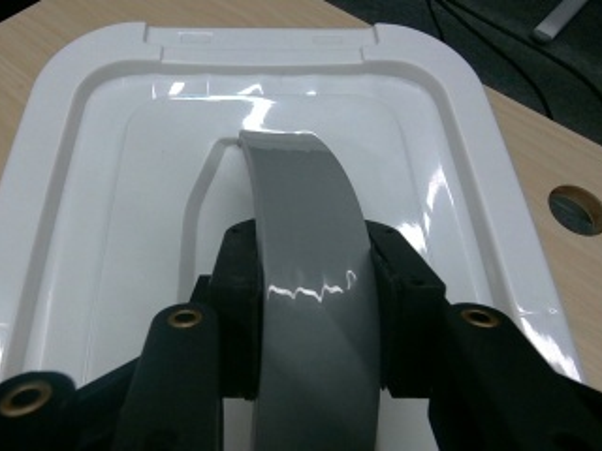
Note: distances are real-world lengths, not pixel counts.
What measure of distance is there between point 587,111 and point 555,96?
10.3cm

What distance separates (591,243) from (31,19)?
1.824 ft

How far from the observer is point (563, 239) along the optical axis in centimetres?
34.2

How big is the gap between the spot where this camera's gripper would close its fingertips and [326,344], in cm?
3.0

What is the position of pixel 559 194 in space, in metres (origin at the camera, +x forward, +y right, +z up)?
(0.377, 0.229, 0.028)

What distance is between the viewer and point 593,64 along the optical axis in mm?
1439

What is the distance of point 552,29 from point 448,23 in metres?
0.342

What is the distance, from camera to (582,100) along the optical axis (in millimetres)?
1350

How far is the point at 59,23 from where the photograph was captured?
395 mm

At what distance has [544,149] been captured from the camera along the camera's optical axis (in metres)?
0.386

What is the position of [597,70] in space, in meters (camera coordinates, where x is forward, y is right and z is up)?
(1.428, 0.989, 0.520)

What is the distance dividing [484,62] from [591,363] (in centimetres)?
132.3

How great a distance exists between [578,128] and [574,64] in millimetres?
294

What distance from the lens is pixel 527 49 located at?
143.8 centimetres

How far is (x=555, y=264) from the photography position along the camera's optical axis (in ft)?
1.085

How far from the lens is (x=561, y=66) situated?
141.6 cm

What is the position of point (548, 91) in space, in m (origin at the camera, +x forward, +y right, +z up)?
(1.355, 0.789, 0.431)

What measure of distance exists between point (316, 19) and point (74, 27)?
0.249 m

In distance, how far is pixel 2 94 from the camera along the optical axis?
347 mm
